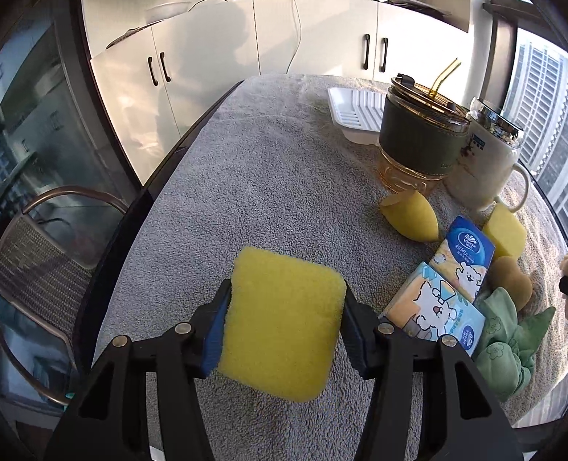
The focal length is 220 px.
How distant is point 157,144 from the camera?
0.873 meters

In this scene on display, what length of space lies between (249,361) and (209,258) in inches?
4.40

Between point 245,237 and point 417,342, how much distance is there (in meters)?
0.155

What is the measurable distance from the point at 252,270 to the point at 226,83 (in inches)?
31.08

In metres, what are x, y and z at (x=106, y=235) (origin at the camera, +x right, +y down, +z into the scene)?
(-1.025, 0.034, 0.998)

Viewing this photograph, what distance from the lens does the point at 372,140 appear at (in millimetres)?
256

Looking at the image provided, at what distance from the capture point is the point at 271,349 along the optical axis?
87 mm

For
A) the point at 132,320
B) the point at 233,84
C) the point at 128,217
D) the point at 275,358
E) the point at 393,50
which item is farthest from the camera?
the point at 233,84

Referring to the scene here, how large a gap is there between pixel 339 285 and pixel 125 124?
114.9 cm

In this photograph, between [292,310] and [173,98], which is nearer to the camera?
[292,310]

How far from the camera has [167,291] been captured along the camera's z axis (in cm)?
16.2

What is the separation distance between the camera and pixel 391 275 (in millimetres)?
162

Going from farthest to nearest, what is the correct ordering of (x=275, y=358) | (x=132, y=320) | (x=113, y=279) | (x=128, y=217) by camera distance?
(x=128, y=217), (x=113, y=279), (x=132, y=320), (x=275, y=358)

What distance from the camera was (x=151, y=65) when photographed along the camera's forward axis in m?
0.560

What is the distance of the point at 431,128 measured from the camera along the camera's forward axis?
140 mm

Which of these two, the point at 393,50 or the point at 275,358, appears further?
the point at 393,50

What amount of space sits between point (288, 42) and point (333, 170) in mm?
592

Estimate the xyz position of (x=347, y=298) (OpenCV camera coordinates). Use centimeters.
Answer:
(3.0, 3.2, 9.9)

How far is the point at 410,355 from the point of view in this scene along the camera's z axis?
0.059m

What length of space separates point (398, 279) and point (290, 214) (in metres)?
0.111

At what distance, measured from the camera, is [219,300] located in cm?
9.5

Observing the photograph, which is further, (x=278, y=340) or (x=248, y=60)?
(x=248, y=60)

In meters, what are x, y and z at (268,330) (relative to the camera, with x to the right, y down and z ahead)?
(-0.007, 0.044, 0.091)
